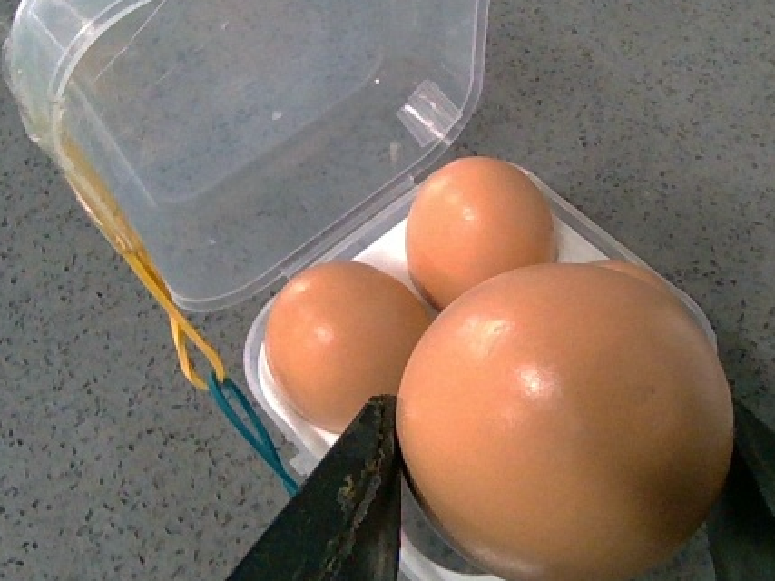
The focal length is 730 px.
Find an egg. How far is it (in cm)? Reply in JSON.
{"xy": [563, 402], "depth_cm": 7.9}
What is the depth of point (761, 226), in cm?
25.3
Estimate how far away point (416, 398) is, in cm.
8.8
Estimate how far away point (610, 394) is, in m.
0.080
